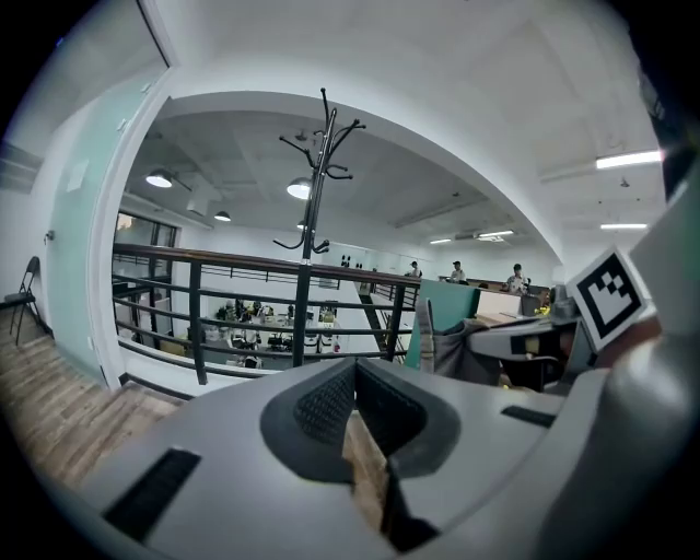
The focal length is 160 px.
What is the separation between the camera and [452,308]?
3.851 ft

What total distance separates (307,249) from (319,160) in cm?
38.0

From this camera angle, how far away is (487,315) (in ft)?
4.07

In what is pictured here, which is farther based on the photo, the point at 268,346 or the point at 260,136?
the point at 268,346

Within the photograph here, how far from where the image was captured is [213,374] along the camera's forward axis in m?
0.87

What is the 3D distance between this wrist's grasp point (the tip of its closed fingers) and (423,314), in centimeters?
13.4

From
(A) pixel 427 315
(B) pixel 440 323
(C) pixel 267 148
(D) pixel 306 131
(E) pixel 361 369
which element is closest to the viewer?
(E) pixel 361 369

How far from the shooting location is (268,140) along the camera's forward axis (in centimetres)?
226.4

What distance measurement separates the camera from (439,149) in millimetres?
1134

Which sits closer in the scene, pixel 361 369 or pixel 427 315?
pixel 361 369

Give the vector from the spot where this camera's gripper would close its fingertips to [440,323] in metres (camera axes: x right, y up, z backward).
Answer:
(0.648, -0.275, -1.019)

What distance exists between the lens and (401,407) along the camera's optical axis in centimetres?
6.5

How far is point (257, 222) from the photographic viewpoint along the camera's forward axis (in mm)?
4899

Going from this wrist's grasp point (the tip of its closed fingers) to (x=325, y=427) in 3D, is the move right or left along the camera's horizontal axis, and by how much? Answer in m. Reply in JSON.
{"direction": "left", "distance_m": 0.022}

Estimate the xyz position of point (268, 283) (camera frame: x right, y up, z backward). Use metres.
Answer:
(-3.220, -0.170, -5.946)

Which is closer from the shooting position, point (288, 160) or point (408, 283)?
point (408, 283)

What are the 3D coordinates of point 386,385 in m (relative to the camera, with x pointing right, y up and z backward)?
(0.018, -0.055, -0.077)

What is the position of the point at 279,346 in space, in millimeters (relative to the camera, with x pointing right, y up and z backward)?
(-2737, -2514, -5666)

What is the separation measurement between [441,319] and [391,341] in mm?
413

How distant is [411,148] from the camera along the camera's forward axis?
3.952ft

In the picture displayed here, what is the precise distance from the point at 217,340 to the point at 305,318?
23.358ft

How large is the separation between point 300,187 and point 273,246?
3.86 m

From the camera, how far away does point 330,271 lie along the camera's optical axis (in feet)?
3.23

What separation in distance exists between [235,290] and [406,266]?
21.989 ft

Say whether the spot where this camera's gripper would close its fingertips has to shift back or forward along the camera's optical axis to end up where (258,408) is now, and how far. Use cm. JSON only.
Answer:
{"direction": "back", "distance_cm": 6.1}

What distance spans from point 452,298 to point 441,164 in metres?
1.30

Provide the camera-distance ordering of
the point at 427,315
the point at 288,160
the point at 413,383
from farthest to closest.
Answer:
the point at 288,160, the point at 427,315, the point at 413,383
